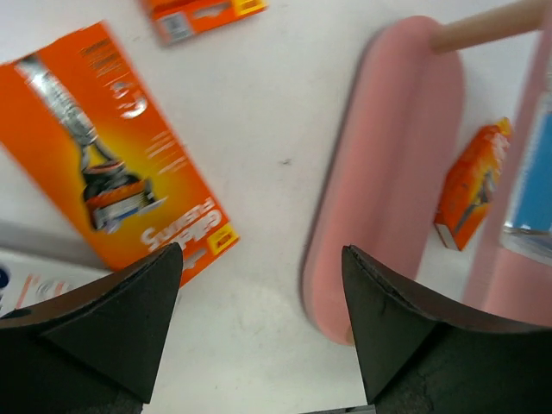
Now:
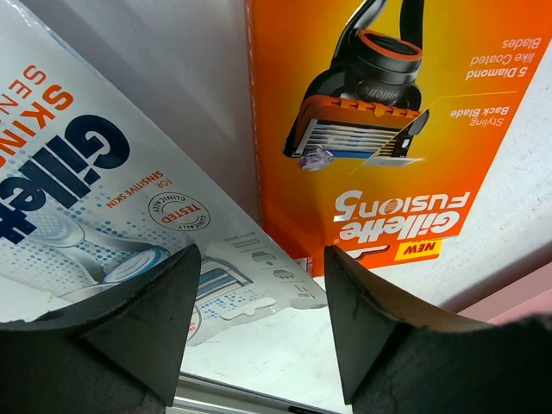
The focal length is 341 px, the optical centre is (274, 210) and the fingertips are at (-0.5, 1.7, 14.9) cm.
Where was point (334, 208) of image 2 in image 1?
[144, 244]
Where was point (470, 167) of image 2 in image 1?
[194, 187]
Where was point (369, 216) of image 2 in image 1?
[169, 238]
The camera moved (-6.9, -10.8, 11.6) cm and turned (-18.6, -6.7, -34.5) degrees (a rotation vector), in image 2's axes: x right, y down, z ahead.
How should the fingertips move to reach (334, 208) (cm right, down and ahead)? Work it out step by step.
In image 1: (144, 244)
Lens distortion: small
With the camera's turn undone = (144, 244) rotated by (18.6, 6.7, 34.5) degrees = (217, 69)
Shift in y = 69 - 208 = -139 px
Pixels from centre = 69 - 210 = -141 px
Depth = (focal length * move down - pixels from centre * move ahead) / shift = (341 * (-10.8) - (-141) * 11.6) / (-139) = (-3682.8 - (-1635.6)) / (-139) = -2047.2 / (-139) = 14.7 cm
Right of the camera = (x - centre x) * depth / focal length = (334 - 274) * 14.7 / 341 = 2.6 cm
Down from the camera = (y - centre y) * depth / focal length = (208 - 210) * 14.7 / 341 = -0.1 cm
Offset = (right, down, depth) - fingertips = (2.6, -0.1, 14.7) - (-0.5, 1.7, 14.9) = (3.1, -1.8, -0.2) cm
Would the fingertips close on that exact spot? maybe
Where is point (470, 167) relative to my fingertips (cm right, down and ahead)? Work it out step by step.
In image 1: (194, 187)
Lens distortion: small
With the camera's turn undone = (194, 187) rotated by (18.6, 6.7, 34.5) degrees = (291, 43)
Shift in x = 291 - 470 = -179 px
Pixels from centre = 291 - 274 = 17 px
Depth = (focal length * move right - pixels from centre * move ahead) / shift = (341 * (-6.9) - 17 * 11.6) / (-179) = (-2352.9 - 197.2) / (-179) = -2550.1 / (-179) = 14.2 cm
Right of the camera = (x - centre x) * depth / focal length = (470 - 274) * 14.2 / 341 = 8.2 cm
Down from the camera = (y - centre y) * depth / focal length = (167 - 210) * 14.2 / 341 = -1.8 cm
Offset = (right, down, depth) - fingertips = (8.2, -1.8, 14.2) - (-0.5, 1.7, 14.9) = (8.7, -3.5, -0.7) cm
Would the fingertips close on that exact spot? no
